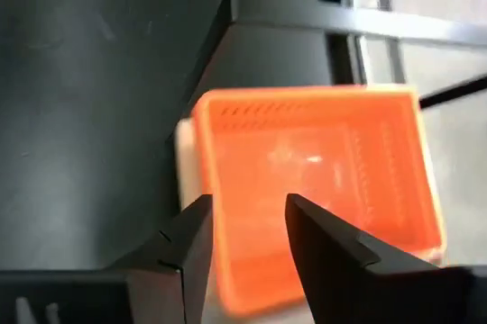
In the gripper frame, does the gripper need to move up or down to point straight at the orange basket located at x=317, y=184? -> down
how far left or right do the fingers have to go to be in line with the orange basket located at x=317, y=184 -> 0.061 metres to the right
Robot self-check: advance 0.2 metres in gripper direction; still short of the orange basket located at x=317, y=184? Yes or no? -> no
